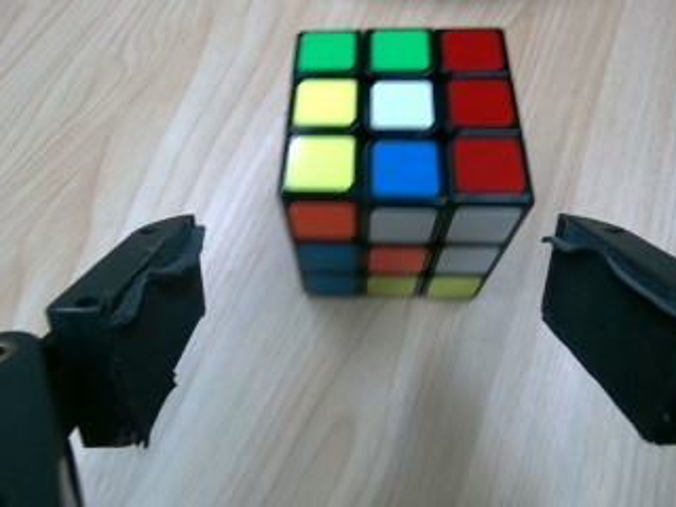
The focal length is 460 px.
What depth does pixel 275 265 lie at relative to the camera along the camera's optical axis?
0.513 feet

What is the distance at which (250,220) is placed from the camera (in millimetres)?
165

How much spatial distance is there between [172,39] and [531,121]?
16.3 cm

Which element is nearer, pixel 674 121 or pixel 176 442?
pixel 176 442

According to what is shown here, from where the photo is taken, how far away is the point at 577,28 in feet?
0.65

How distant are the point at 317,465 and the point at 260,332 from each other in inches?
1.69

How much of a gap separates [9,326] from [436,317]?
0.462 feet

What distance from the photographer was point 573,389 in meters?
0.13

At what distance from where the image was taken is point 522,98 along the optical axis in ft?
0.60

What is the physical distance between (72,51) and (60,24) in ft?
0.08

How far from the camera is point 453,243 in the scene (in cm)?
11.4

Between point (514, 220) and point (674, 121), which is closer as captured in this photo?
point (514, 220)

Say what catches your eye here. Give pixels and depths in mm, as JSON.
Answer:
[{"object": "puzzle cube", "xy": [406, 159], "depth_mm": 102}]

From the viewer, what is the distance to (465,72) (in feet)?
0.36

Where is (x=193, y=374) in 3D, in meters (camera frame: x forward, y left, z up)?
(0.140, 0.044, -0.037)

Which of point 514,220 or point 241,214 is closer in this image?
point 514,220

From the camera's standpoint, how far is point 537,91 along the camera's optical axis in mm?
184

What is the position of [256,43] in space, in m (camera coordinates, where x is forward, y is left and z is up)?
(0.207, 0.037, 0.095)
